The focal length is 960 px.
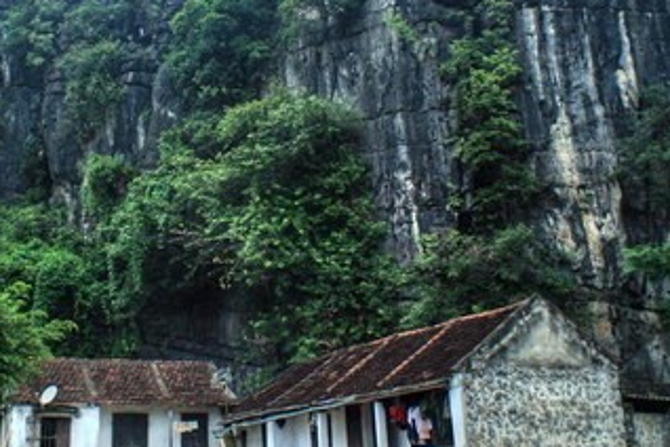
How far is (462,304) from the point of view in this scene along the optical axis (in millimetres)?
30664

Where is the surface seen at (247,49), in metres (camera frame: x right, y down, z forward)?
(-3.60, -7.21, 39.54)

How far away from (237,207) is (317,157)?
336cm

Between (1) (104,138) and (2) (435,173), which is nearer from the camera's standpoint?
(2) (435,173)

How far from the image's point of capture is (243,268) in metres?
32.7

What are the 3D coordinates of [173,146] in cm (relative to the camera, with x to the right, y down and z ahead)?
(-652, -310, 3856)

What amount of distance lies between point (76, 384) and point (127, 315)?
9246 mm

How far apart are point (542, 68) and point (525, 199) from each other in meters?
4.67

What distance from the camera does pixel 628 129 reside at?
1338 inches

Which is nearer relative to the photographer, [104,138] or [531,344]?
[531,344]

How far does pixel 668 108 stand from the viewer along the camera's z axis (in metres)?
33.8

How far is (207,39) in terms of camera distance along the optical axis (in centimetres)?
3957

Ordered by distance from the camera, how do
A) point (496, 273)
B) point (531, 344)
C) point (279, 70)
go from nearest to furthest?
point (531, 344) → point (496, 273) → point (279, 70)

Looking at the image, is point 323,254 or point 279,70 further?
point 279,70

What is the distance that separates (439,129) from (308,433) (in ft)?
41.5

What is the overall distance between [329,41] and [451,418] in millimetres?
19454

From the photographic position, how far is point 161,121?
134 ft

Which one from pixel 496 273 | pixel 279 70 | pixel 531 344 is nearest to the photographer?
pixel 531 344

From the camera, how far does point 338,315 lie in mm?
32094

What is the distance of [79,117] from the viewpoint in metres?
43.0

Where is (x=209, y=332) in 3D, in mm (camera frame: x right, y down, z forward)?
(-4683, 4034, 35970)

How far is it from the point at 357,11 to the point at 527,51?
21.2ft

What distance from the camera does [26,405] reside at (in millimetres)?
25180
